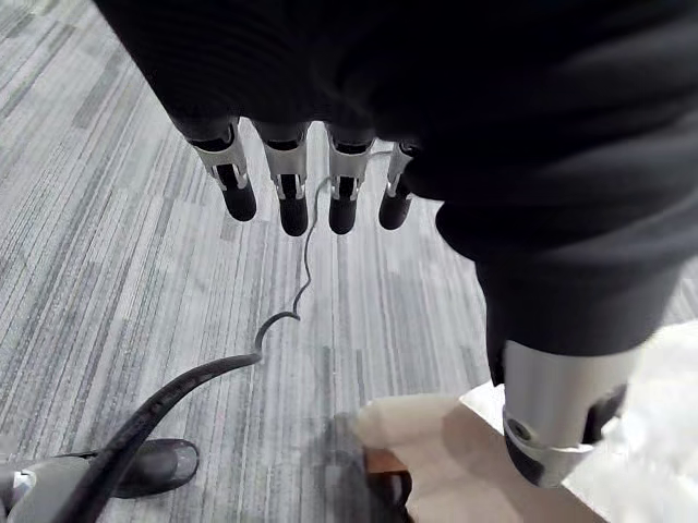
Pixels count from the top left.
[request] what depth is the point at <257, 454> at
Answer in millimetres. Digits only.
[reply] 531
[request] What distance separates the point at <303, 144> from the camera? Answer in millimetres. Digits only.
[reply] 140
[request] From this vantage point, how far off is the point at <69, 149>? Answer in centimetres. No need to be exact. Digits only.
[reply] 66
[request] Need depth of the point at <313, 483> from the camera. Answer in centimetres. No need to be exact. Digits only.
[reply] 54
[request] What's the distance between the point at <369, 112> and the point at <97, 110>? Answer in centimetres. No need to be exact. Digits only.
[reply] 92
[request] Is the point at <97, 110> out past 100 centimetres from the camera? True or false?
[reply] false
